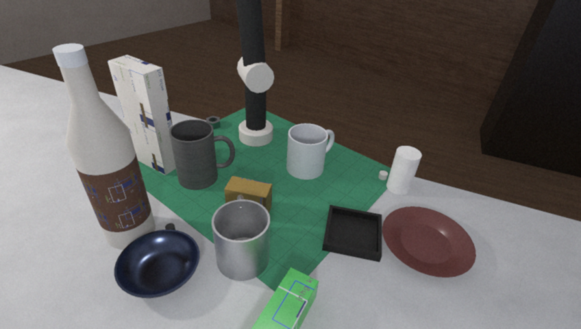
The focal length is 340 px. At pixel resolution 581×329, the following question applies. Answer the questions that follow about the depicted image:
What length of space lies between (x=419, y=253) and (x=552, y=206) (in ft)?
5.621

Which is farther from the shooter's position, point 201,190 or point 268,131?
point 268,131

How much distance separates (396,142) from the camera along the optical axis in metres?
2.213

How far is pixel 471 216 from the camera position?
62.9 cm

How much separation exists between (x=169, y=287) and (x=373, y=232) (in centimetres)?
33.2

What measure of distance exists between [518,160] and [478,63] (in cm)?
84.5

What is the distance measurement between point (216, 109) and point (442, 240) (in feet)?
6.844

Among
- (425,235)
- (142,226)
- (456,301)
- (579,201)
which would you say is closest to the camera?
(456,301)

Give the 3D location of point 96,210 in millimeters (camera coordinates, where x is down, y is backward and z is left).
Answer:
(66, -485, 276)

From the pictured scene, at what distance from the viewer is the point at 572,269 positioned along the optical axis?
54.4cm

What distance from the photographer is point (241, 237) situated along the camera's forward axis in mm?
554

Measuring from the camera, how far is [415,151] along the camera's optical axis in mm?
633

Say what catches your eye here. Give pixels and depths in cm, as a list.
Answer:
- mug [241, 227]: 53.9 cm
- bottle [103, 154]: 42.6 cm
- plate [429, 242]: 56.9 cm
- tray [353, 233]: 57.5 cm

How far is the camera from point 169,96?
255.5 centimetres

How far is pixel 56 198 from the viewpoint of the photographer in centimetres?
61.0

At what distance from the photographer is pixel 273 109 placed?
2.479 metres

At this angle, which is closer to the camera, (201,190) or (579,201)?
(201,190)

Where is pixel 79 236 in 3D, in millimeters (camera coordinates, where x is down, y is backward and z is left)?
(116, -545, 339)
